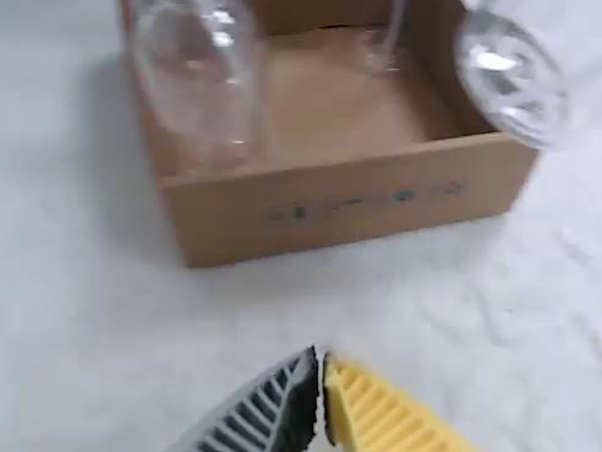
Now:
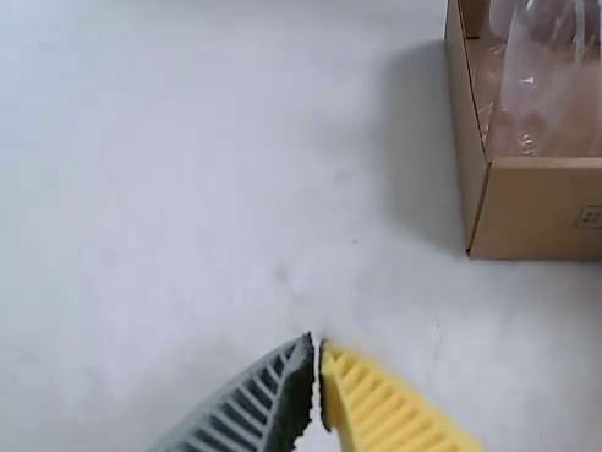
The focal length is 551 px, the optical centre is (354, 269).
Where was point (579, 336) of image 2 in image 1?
[298, 322]
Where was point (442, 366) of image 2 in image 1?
[174, 381]
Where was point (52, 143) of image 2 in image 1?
out of view
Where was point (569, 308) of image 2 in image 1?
[288, 298]
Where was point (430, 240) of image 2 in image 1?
[154, 257]
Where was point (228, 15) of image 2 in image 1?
out of view
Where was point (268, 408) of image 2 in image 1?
on the gripper
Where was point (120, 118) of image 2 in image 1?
out of view
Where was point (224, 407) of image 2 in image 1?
on the gripper
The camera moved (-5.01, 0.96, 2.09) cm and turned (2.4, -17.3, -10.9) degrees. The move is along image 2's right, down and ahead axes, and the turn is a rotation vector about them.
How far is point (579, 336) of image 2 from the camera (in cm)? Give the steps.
Same point in image 1: (298, 322)
Lens distortion: small
Corrected for the turn = (298, 322) rotated by (-2.4, 17.3, 10.9) degrees = (454, 351)
Disparity in x = 454 - 579 = -125 px
Pixels from centre = 454 - 354 = 100 px
Depth = (focal length * move right - pixels from centre * move ahead) / disparity = (551 * (-5.01) - 100 * 2.09) / (-125) = (-2760.51 - 209) / (-125) = -2969.51 / (-125) = 23.8 cm
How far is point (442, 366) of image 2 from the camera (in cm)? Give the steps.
Same point in image 1: (174, 381)
Lens distortion: small
Corrected for the turn = (174, 381) rotated by (-2.4, 17.3, 10.9) degrees = (326, 379)
Disparity in x = 326 - 442 = -116 px
Pixels from centre = 326 - 354 = -28 px
Depth = (focal length * move right - pixels from centre * move ahead) / disparity = (551 * (-5.01) - (-28) * 2.09) / (-116) = (-2760.51 - (-58.52)) / (-116) = -2701.99 / (-116) = 23.3 cm
